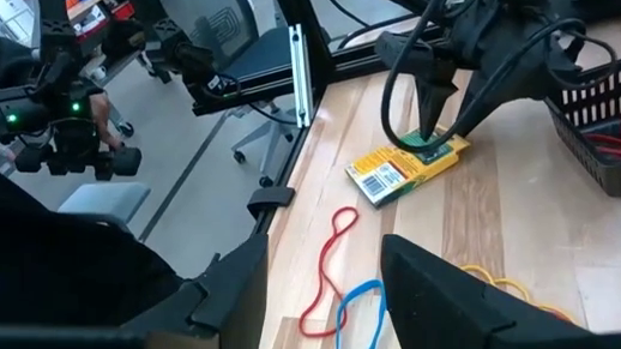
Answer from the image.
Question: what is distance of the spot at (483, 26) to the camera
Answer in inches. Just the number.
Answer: 13.0

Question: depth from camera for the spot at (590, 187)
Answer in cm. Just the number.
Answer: 32.3

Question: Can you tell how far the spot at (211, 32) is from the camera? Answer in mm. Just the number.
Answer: 1995

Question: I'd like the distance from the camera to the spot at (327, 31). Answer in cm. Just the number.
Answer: 66.1

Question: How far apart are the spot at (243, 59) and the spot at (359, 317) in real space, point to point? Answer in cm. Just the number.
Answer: 188.3

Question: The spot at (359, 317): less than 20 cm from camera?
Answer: no

